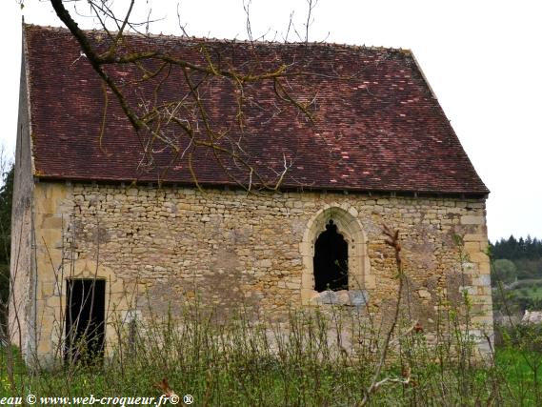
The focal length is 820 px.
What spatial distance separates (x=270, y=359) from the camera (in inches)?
292

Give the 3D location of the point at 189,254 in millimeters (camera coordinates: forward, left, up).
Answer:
(14184, 1422, -876)

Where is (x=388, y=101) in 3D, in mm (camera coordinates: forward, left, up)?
(16928, -2418, 2104)

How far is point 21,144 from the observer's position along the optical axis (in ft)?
55.5

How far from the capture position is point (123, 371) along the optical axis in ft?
21.2

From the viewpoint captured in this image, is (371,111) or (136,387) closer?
(136,387)

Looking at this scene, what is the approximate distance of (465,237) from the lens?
1518 cm

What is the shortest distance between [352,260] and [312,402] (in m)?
8.57

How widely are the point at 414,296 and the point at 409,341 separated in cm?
815

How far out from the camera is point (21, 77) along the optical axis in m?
17.3

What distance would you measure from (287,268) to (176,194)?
2.35 metres

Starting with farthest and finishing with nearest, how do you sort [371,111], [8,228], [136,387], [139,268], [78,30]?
[8,228] > [371,111] > [139,268] > [136,387] > [78,30]

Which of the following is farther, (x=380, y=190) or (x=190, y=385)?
(x=380, y=190)

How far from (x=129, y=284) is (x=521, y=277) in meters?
29.1

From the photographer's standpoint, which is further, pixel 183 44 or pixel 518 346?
pixel 183 44

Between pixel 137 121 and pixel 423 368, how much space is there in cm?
323

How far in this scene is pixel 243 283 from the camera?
47.0 ft

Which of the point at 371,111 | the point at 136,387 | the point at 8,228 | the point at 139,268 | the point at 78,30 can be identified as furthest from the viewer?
the point at 8,228

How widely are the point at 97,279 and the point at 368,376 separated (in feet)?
25.7

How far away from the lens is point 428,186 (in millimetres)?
15106

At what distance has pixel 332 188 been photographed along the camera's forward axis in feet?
48.2

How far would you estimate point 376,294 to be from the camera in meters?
14.8

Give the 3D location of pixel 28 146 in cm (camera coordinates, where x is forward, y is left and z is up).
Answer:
(1505, 449, 106)
